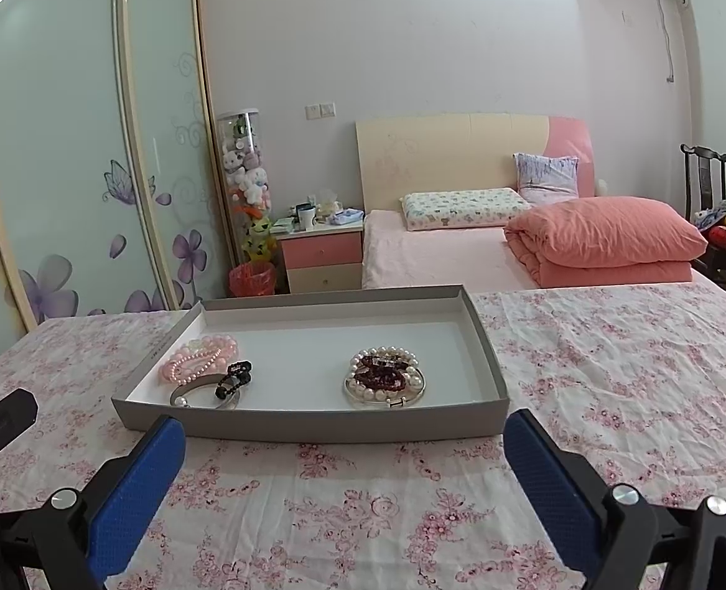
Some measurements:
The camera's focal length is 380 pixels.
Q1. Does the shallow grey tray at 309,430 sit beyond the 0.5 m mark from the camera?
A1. no

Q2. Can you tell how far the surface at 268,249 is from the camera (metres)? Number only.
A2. 2.182

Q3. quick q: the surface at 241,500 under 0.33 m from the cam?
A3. yes

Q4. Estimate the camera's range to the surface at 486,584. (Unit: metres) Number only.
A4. 0.154

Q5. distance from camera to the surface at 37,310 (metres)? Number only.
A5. 0.842

